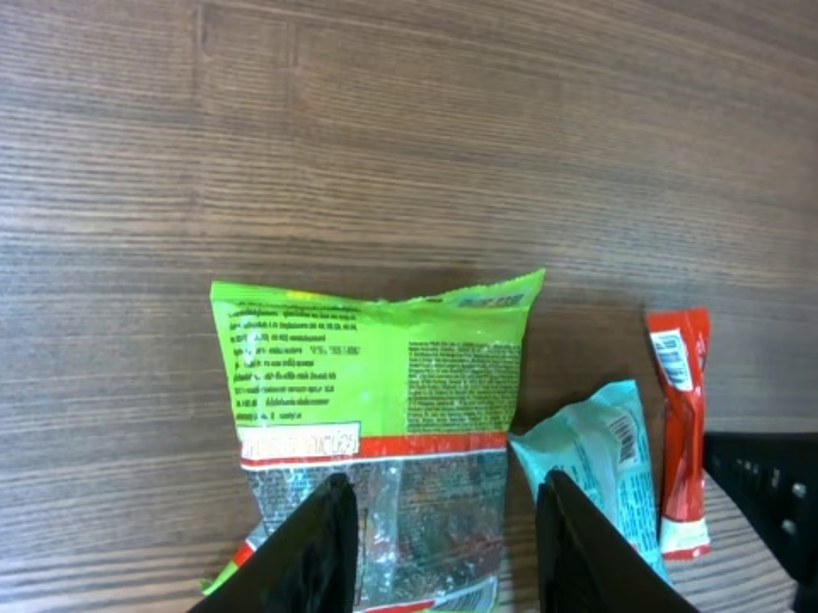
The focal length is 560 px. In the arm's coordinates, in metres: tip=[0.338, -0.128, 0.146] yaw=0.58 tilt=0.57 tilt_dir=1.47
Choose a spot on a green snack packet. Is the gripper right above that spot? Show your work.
Green snack packet: at (372, 382)
Where the gripper would land: (323, 387)
Error right in the picture ≈ 0.020 m
Error up in the picture ≈ 0.001 m
Picture right, in the arm's axes = (cos(yaw), sin(yaw)) = (cos(0.58), sin(0.58)) = (0.836, 0.548)
Picture up, in the arm's axes = (-sin(yaw), cos(yaw)) = (-0.548, 0.836)
Move = error right · picture right + error up · picture up = 0.020 · (0.836, 0.548) + 0.001 · (-0.548, 0.836) = (0.016, 0.012) m
Target = tip + move = (0.338, -0.128) + (0.016, 0.012) = (0.354, -0.116) m
Length of the move = √(0.016² + 0.012²) = 0.02000 m
Lined up (within 0.02 m)? 0.02000 ≥ 0.02, so no
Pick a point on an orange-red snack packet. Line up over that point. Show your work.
Orange-red snack packet: at (679, 329)
Where the gripper would land: (323, 387)
Error right in the picture ≈ 0.190 m
Error up in the picture ≈ 0.020 m
Picture right, in the arm's axes = (cos(yaw), sin(yaw)) = (cos(0.58), sin(0.58)) = (0.836, 0.548)
Picture up, in the arm's axes = (-sin(yaw), cos(yaw)) = (-0.548, 0.836)
Move = error right · picture right + error up · picture up = 0.190 · (0.836, 0.548) + 0.020 · (-0.548, 0.836) = (0.148, 0.121) m
Target = tip + move = (0.338, -0.128) + (0.148, 0.121) = (0.486, -0.007) m
Length of the move = √(0.148² + 0.121²) = 0.191 m
Lined up before the move (within 0.02 m)? 0.191 ≥ 0.02, so no
